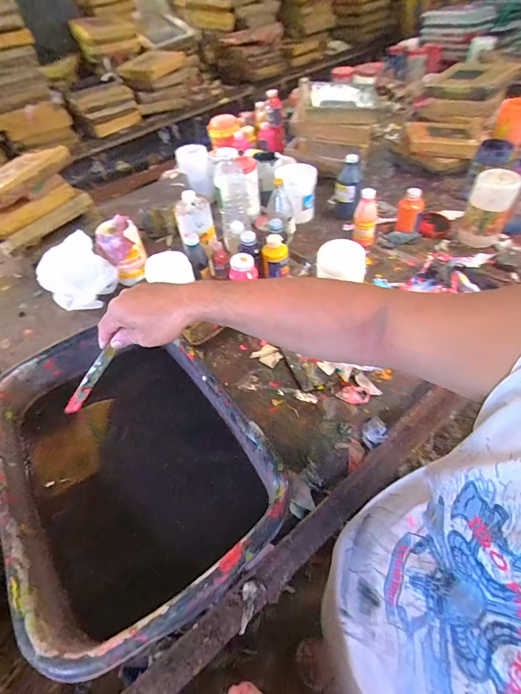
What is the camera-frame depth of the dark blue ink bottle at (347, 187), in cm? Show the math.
Edges: (354, 153), (341, 219)
Real size across the line of sight ≈ 19.0 cm
Size in the image = √((354 − 341)² + (219 − 153)²) = 67 px
Focal length ≈ 360 px
Depth = focal length × real size / size in the image = 360 × 19.0 / 67 = 102.1 cm
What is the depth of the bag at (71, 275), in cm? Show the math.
Edges: (51, 247), (101, 308)
Real size across the line of sight ≈ 19.2 cm
Size in the image = √((101 − 51)² + (308 − 247)²) = 79 px
Depth = focal length × real size / size in the image = 360 × 19.2 / 79 = 87.5 cm
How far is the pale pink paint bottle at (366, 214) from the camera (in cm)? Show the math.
Edges: (367, 188), (363, 247)
Real size across the line of sight ≈ 15.6 cm
Size in the image = √((367 − 363)² + (247 − 188)²) = 59 px
Depth = focal length × real size / size in the image = 360 × 15.6 / 59 = 95.2 cm
